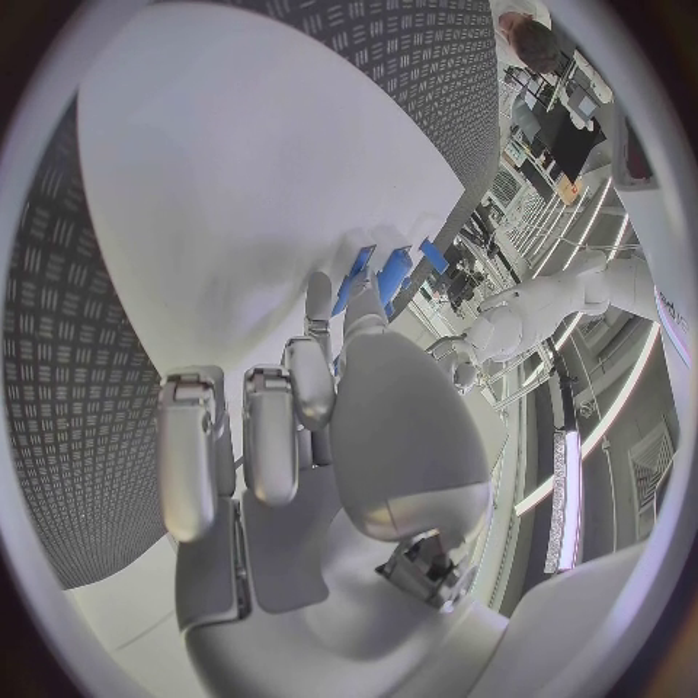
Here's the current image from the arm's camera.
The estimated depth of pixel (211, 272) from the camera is 6.2 cm.
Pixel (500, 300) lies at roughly 34.8 cm from the camera.
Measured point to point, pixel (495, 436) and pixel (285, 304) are 162.5 cm apart.
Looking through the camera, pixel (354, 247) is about 11.4 cm away.
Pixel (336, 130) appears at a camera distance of 5.9 cm.
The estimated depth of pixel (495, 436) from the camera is 112.1 cm.
